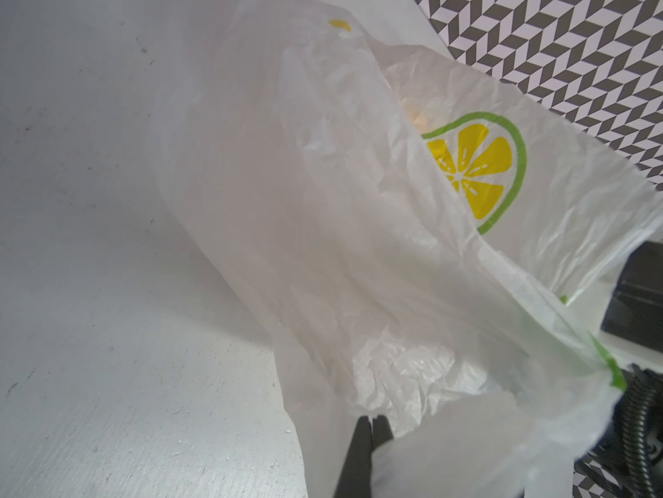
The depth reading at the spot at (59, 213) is 7.3 inches.
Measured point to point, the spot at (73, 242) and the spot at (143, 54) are 5.6 inches apart.
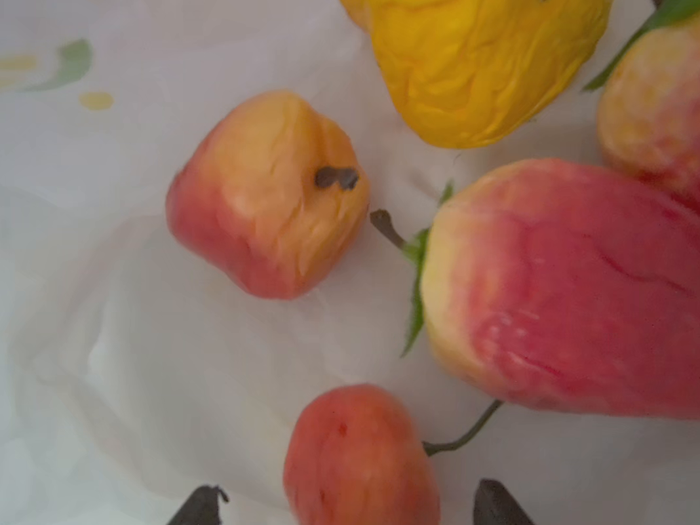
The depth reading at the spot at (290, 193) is 4.8 inches.
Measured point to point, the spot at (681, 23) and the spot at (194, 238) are 5.0 inches apart.
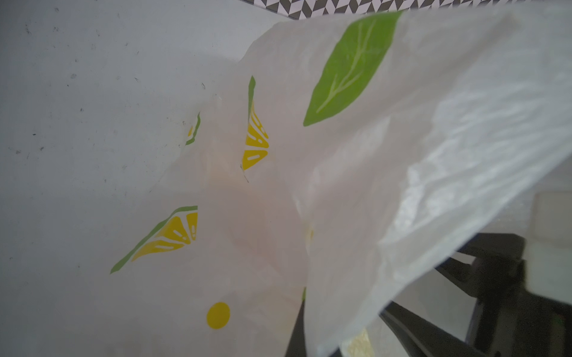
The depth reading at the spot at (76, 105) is 9.2 inches.
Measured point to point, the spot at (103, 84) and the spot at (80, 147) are 3.2 inches apart.
